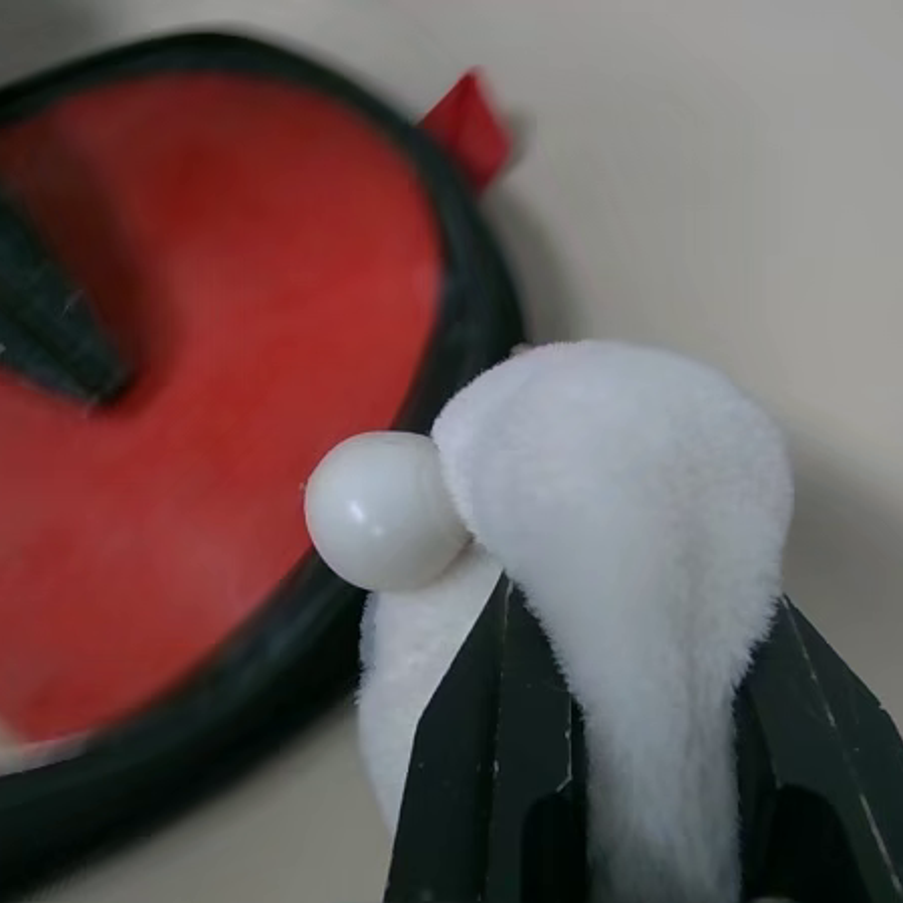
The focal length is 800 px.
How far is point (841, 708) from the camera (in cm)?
6.4
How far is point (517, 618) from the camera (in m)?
0.07
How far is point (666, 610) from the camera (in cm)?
6.6
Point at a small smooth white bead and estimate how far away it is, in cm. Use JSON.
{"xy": [385, 513], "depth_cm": 9.1}
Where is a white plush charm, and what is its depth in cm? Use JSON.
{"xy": [598, 542], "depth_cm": 6.8}
